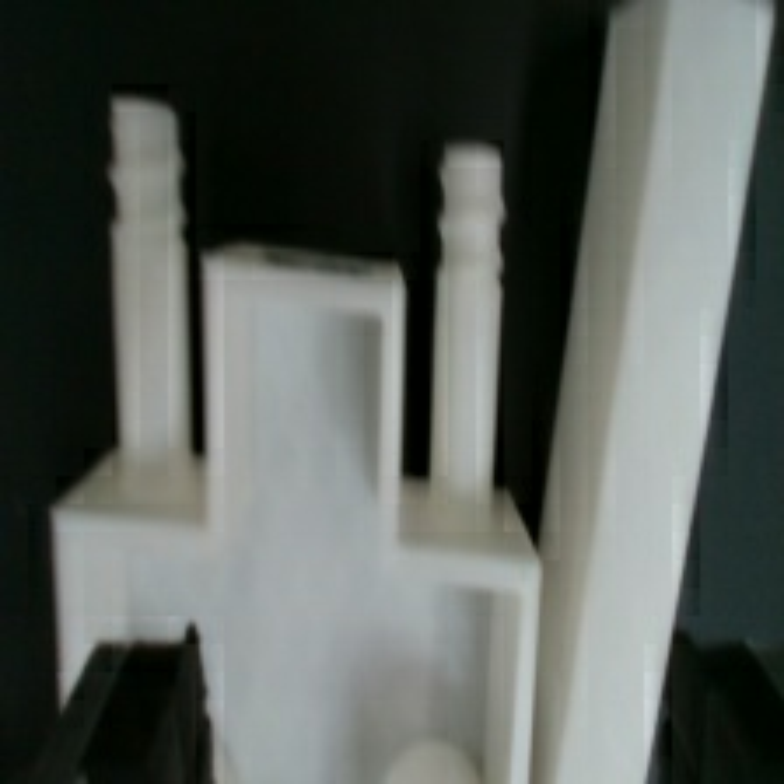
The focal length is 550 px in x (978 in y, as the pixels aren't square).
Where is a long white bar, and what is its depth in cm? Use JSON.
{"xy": [649, 386], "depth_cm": 11.2}
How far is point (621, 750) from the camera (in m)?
0.12
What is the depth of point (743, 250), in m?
0.14
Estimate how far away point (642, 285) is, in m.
0.11
